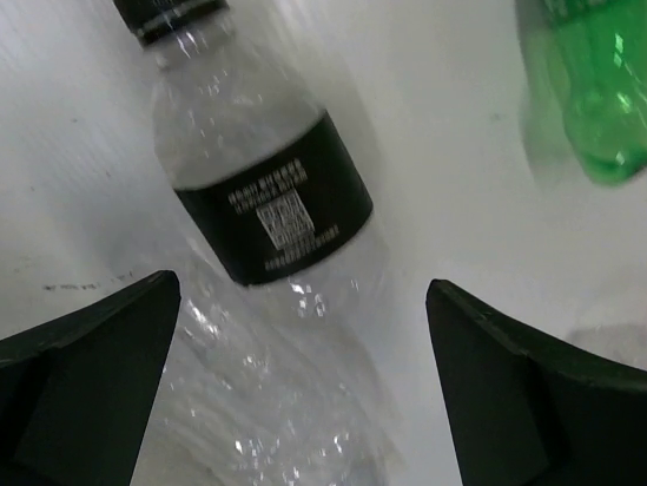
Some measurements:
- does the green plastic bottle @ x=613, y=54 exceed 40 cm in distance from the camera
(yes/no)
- no
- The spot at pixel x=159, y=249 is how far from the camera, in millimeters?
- 210 mm
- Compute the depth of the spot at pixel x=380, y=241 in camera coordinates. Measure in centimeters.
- 23.0 cm
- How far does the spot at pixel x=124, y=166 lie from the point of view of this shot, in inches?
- 7.5 in
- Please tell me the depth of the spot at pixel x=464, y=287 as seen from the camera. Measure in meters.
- 0.251 m
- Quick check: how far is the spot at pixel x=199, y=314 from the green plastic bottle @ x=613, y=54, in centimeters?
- 20.2 cm
